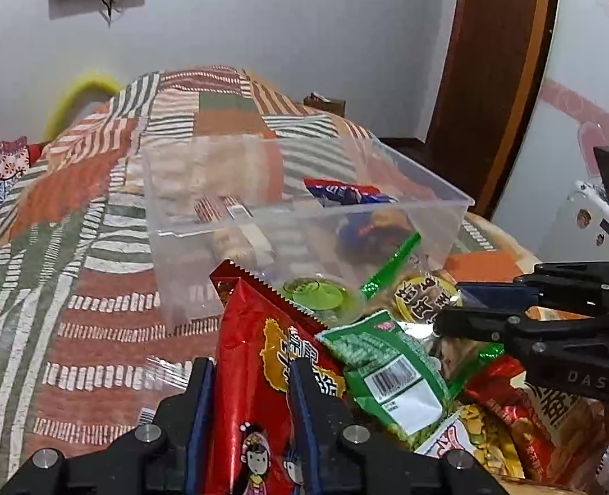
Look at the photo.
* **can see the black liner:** No.
